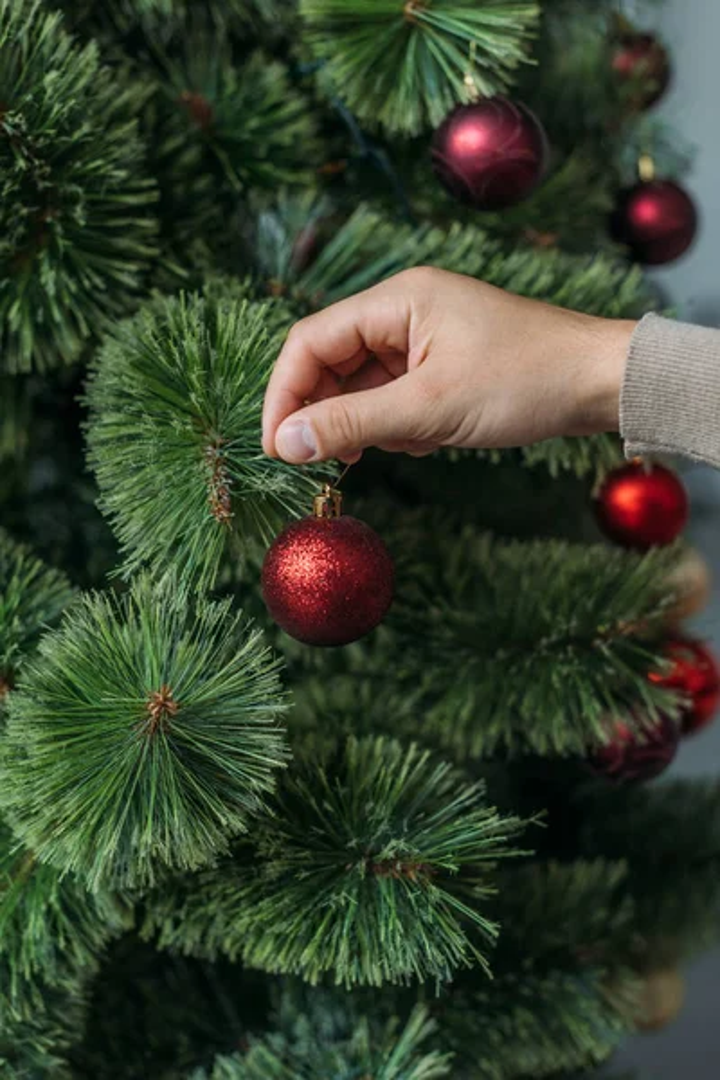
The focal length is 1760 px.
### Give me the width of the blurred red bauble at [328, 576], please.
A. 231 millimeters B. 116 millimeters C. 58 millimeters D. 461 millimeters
C

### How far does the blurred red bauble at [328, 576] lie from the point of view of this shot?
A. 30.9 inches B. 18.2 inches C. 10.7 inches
A

